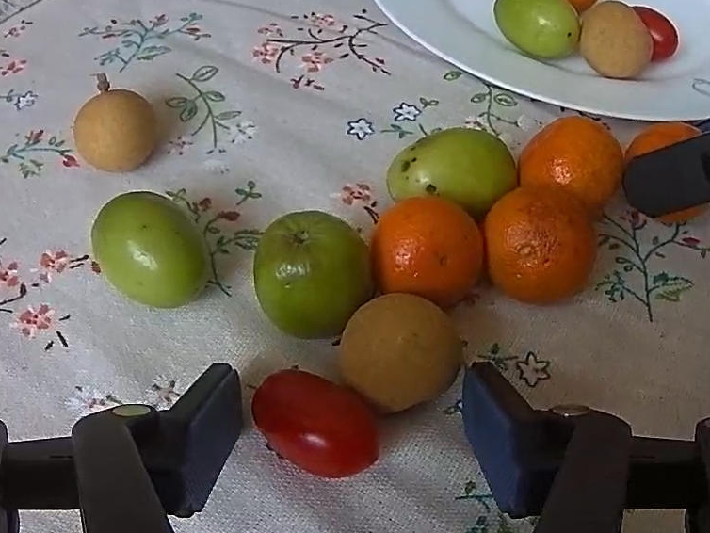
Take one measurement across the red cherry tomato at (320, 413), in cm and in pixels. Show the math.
Physical size ≈ 2.1 cm
Edge pixels: (297, 468), (334, 382)
Apparent size = √((334 − 297)² + (468 − 382)²) = 94 px
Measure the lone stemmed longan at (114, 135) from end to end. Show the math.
Physical size ≈ 2.7 cm
Edge pixels: (96, 169), (138, 92)
Apparent size = √((138 − 96)² + (169 − 92)²) = 88 px
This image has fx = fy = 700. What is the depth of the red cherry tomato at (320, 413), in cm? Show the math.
Distance = focal length × physical size / apparent size = 700 × 2.1 / 94 = 15.6 cm
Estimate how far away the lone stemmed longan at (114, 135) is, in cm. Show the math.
Distance = focal length × physical size / apparent size = 700 × 2.7 / 88 = 21.5 cm
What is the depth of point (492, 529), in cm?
14.4
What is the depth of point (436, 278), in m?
0.17
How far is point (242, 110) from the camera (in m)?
0.24
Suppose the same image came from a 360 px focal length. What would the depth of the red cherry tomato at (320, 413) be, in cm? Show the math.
Distance = focal length × physical size / apparent size = 360 × 2.1 / 94 = 8.0 cm
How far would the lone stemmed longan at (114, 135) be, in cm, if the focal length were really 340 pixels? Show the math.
Distance = focal length × physical size / apparent size = 340 × 2.7 / 88 = 10.4 cm
